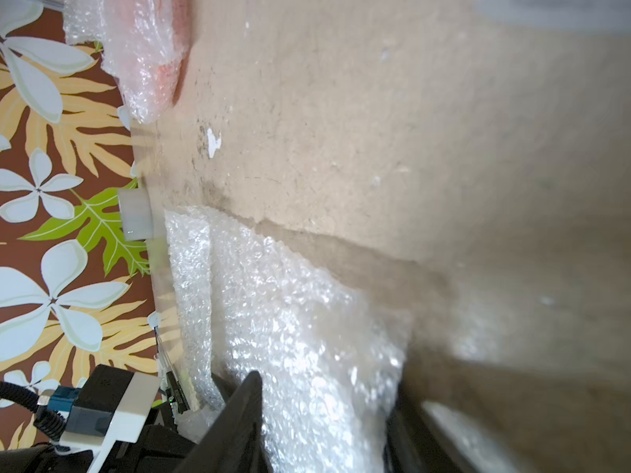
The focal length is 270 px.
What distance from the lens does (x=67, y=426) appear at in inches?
7.06

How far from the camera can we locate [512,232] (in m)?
0.060

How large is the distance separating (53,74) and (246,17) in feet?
2.366

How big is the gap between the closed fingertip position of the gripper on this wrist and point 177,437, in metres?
0.227

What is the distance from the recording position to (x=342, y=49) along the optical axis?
9.2 cm

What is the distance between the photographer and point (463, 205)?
68mm

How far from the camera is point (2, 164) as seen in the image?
543 mm

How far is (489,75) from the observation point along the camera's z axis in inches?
2.35

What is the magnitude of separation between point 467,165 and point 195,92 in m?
0.226

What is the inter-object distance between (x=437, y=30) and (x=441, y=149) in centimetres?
2.8

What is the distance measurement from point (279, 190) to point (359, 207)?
5.5 centimetres

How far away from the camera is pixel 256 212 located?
6.26 inches

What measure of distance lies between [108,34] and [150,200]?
0.373 m

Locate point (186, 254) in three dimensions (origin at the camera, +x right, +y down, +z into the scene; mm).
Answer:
(-104, 13, 215)

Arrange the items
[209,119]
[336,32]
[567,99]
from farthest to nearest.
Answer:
1. [209,119]
2. [336,32]
3. [567,99]

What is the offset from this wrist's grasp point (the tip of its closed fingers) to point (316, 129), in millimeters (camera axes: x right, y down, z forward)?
(-1, -91, 12)

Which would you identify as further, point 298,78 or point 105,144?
point 105,144

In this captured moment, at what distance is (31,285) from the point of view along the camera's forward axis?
1.920 feet

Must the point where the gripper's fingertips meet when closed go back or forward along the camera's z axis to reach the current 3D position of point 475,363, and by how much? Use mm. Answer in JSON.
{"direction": "back", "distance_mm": 24}

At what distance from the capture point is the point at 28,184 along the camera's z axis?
56.8 cm

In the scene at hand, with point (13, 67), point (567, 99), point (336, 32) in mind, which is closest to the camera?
point (567, 99)

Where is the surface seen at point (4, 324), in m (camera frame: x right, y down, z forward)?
(-0.657, 0.174, 0.565)

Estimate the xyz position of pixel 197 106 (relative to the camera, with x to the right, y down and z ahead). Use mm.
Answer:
(-98, -101, 221)

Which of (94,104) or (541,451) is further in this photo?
(94,104)

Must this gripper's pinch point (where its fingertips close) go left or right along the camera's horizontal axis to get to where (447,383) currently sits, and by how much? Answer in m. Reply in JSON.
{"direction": "right", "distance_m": 0.037}

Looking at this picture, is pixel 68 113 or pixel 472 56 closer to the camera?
pixel 472 56

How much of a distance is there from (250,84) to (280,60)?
0.032 m
